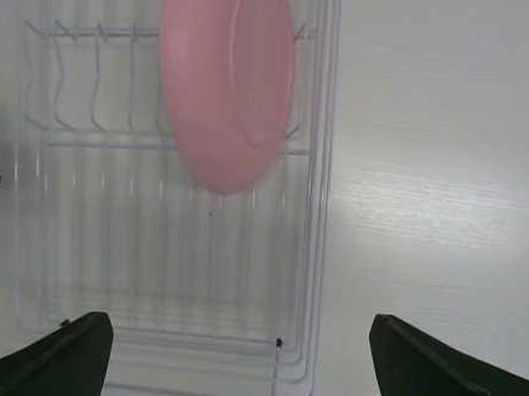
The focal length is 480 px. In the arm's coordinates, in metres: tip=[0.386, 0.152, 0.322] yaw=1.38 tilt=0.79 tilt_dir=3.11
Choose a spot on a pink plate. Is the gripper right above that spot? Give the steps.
Pink plate: at (226, 17)
Where the gripper would land: (292, 250)
Error right in the picture ~ -0.031 m
Error up in the picture ~ 0.156 m
Picture right, in the arm's axes = (cos(yaw), sin(yaw)) = (cos(1.38), sin(1.38)) = (0.190, 0.982)
Picture up, in the arm's axes = (-sin(yaw), cos(yaw)) = (-0.982, 0.190)
Move = error right * picture right + error up * picture up = -0.031 * (0.190, 0.982) + 0.156 * (-0.982, 0.190) = (-0.159, -0.001) m
Goal = tip + move = (0.386, 0.152) + (-0.159, -0.001) = (0.227, 0.151) m
Length of the move = sqrt((-0.159)**2 + (-0.001)**2) = 0.159 m
Lined up (within 0.02 m)? 0.159 >= 0.02, so no
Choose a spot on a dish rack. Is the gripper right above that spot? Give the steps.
Dish rack: at (99, 223)
Where the gripper would land: (292, 250)
Error right in the picture ~ -0.203 m
Error up in the picture ~ 0.028 m
Picture right, in the arm's axes = (cos(yaw), sin(yaw)) = (cos(1.38), sin(1.38)) = (0.190, 0.982)
Picture up, in the arm's axes = (-sin(yaw), cos(yaw)) = (-0.982, 0.190)
Move = error right * picture right + error up * picture up = -0.203 * (0.190, 0.982) + 0.028 * (-0.982, 0.190) = (-0.066, -0.194) m
Goal = tip + move = (0.386, 0.152) + (-0.066, -0.194) = (0.320, -0.042) m
Length of the move = sqrt((-0.066)**2 + (-0.194)**2) = 0.205 m
Lined up (within 0.02 m)? 0.205 >= 0.02, so no
